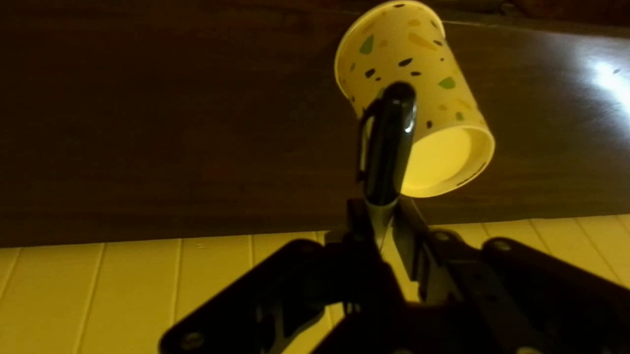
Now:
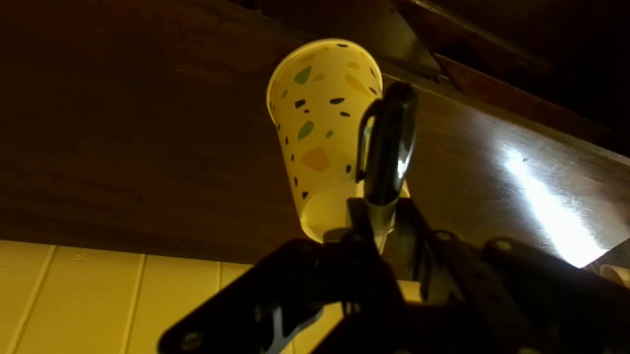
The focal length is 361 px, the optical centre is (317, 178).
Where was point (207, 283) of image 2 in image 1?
hidden
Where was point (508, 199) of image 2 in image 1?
[602, 118]
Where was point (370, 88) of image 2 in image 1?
[434, 41]
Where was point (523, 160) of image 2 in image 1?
[615, 72]
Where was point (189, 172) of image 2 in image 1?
[278, 157]
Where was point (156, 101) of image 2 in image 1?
[241, 101]
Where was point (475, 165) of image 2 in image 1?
[558, 90]
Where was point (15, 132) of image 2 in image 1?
[139, 153]
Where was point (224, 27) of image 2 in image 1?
[286, 19]
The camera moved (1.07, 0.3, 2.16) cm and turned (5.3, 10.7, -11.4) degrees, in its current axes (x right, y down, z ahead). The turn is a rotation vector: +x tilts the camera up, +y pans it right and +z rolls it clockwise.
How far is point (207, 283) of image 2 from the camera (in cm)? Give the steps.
In image 1: hidden, so can't triangulate
Estimated depth ≈ 39.2 cm
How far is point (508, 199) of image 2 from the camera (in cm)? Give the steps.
In image 1: (602, 118)
Lens distortion: small
Corrected for the turn = (602, 118) rotated by (-5.3, -10.7, 11.4) degrees = (507, 201)
Disparity in y = 201 − 199 = 2 px, too small to triangulate
Estimated depth ≈ 40.1 cm
